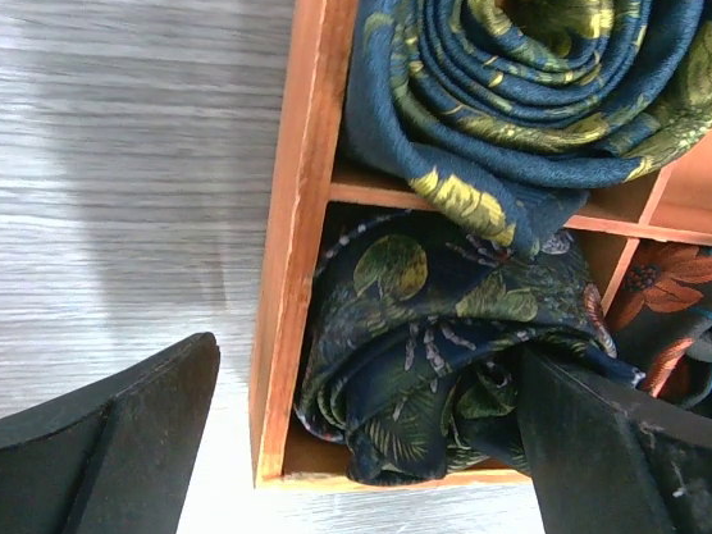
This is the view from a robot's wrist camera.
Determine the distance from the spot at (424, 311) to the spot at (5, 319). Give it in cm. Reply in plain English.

Estimated: 12.8 cm.

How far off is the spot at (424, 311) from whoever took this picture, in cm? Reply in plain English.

Somewhere near 10.5 cm.

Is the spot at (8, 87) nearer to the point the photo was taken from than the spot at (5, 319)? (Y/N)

Y

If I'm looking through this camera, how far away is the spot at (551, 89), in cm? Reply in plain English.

I'd say 10.4 cm.

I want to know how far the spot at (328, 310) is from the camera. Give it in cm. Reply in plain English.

The camera is 11.4 cm from the spot at (328, 310).

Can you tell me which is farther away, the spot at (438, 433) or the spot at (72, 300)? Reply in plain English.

The spot at (72, 300) is the farther one.

